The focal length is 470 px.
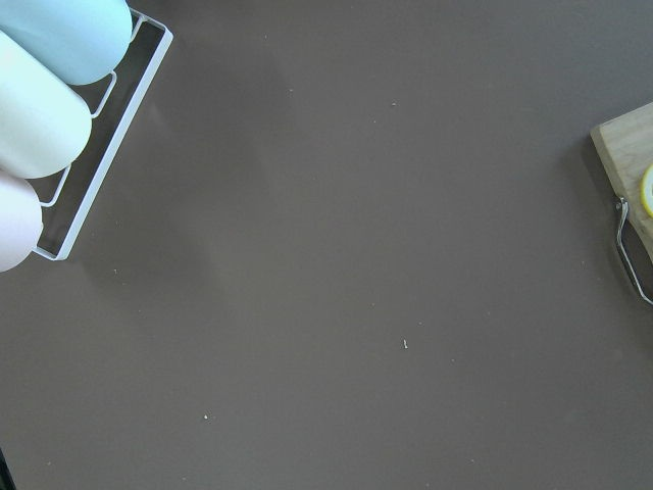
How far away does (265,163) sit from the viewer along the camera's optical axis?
1.367 feet

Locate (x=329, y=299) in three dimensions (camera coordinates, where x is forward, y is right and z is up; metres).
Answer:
(0.414, 0.002, -0.045)

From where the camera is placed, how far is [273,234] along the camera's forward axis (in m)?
0.416

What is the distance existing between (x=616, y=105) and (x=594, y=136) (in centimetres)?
3.7

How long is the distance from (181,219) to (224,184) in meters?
0.050

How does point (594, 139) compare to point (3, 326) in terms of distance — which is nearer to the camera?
point (594, 139)

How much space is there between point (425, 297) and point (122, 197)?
282 mm

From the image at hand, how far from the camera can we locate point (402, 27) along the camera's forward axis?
0.411 metres

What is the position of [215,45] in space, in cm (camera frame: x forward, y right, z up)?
(41.9, -9.8, 17.9)

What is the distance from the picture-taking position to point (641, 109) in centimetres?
38.6

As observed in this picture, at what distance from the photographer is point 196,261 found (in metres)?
0.420

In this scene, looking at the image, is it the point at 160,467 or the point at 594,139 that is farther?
the point at 160,467

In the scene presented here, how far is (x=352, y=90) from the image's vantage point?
1.355ft

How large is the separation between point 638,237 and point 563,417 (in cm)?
16.4

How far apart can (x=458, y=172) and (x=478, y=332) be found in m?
0.138

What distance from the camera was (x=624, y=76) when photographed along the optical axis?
0.401m

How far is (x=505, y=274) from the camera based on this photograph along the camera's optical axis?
1.331 ft

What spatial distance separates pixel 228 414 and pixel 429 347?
186mm

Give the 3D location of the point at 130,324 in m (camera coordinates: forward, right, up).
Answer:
(0.423, -0.176, -0.068)

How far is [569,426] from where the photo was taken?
40.3 cm
